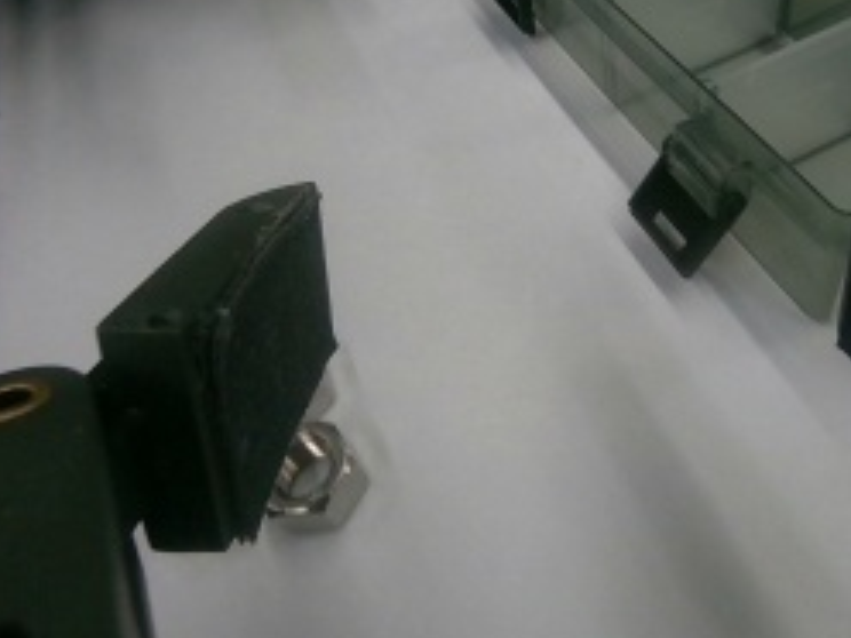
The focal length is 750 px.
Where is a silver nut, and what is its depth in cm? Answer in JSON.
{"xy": [320, 485], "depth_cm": 16.3}
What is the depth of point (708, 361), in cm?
17.4
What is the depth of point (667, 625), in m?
0.141
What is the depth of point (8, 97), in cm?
28.8
